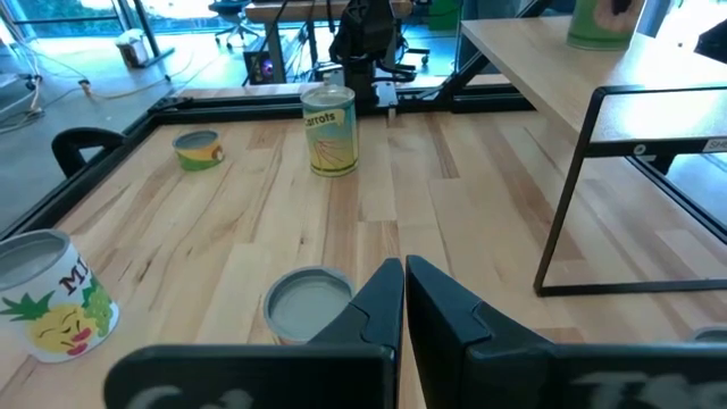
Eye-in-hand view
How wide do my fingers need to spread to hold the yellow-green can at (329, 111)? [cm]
6.3 cm.

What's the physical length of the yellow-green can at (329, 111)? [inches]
4.5 in.

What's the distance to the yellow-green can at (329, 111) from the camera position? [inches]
17.2 in.

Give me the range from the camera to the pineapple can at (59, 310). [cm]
26.5 cm.

